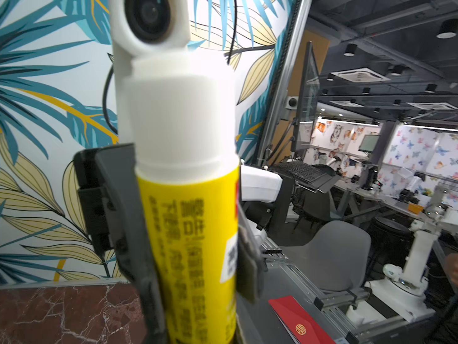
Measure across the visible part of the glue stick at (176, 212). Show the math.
Physical size ≈ 2.1 cm
Edge pixels: (144, 215), (236, 209)
Size in pixels = √((236 - 144)² + (215 - 209)²) = 92 px
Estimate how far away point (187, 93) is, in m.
0.035
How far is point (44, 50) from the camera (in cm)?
45.2
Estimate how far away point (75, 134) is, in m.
0.524
